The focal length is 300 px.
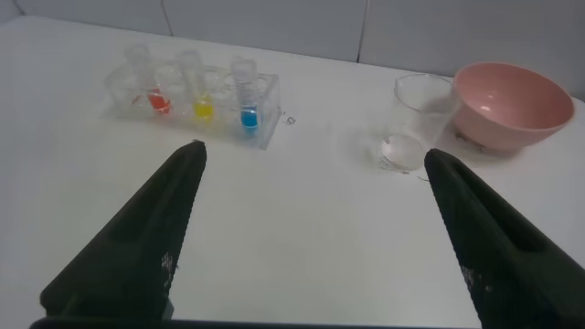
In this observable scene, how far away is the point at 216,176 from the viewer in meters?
0.401

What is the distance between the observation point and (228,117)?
444 millimetres

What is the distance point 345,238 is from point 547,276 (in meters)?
0.283

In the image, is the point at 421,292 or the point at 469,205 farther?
the point at 421,292

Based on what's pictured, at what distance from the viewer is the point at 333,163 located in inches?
16.37

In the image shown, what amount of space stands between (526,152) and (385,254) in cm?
28.0

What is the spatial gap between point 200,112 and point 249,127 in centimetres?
7.3

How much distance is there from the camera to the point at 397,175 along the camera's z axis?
0.401 meters

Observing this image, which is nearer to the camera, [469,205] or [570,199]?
[469,205]

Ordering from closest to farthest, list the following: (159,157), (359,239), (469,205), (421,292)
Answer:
1. (469,205)
2. (421,292)
3. (359,239)
4. (159,157)

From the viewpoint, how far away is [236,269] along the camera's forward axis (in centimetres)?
32.5

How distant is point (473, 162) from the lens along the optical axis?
416 mm

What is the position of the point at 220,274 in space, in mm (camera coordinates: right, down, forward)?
(-76, 116, 321)

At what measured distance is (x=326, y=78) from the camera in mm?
538

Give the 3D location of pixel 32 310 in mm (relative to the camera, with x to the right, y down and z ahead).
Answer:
(-264, 146, 300)

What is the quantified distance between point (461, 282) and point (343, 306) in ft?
0.428

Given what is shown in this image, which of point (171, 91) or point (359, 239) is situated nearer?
point (359, 239)

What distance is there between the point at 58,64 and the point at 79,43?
0.250ft

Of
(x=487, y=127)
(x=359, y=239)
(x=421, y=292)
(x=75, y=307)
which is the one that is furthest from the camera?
(x=487, y=127)

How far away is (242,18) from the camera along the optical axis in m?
0.561

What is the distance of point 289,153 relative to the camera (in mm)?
427

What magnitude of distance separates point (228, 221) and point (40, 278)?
0.208 m

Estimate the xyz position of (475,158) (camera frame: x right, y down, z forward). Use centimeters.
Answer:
(26.4, -1.3, 41.9)
